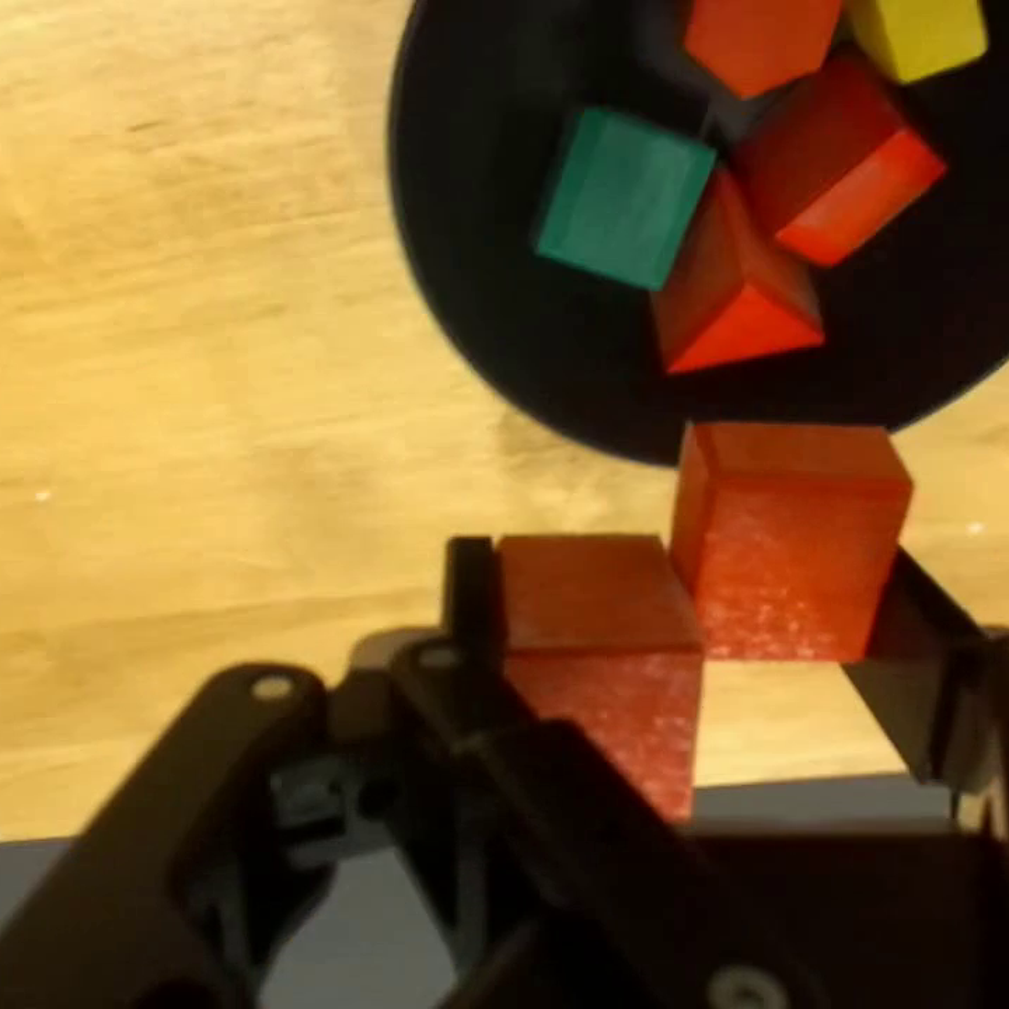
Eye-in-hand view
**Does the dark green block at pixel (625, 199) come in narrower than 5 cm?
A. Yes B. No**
A. Yes

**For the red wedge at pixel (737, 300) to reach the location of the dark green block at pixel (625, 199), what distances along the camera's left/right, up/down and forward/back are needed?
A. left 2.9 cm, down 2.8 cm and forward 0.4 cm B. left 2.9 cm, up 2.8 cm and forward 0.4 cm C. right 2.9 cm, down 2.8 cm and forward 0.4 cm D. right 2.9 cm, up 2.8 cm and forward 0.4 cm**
B. left 2.9 cm, up 2.8 cm and forward 0.4 cm

